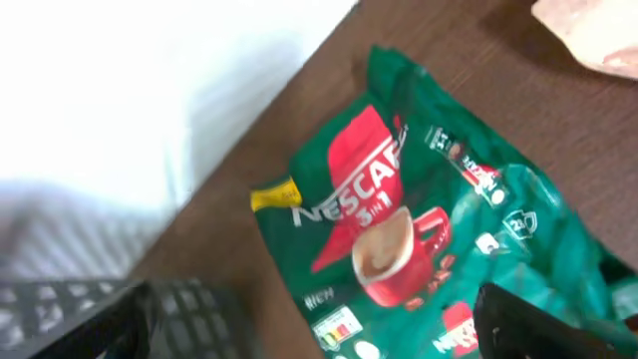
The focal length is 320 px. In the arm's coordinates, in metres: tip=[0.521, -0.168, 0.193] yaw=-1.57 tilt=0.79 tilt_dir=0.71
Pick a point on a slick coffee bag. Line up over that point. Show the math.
Slick coffee bag: pixel (400, 260)
Going straight down, the gripper lands at: (423, 262)
Gap right in the picture ≈ -0.013 m
Gap up in the picture ≈ 0.001 m
Picture right, in the arm's axes = (cos(yaw), sin(yaw)) = (cos(-1.57), sin(-1.57)) = (0.001, -1.000)
Picture up, in the arm's axes = (-sin(yaw), cos(yaw)) = (1.000, 0.001)
Move = gap right · picture right + gap up · picture up = -0.013 · (0.001, -1.000) + 0.001 · (1.000, 0.001) = (0.001, 0.013) m
Goal = tip + move = (0.521, -0.168) + (0.001, 0.013) = (0.522, -0.155) m
Distance to move = √(0.001² + 0.013²) = 0.013 m
Lined up before the move (within 0.02 m)? 0.013 < 0.02, so yes
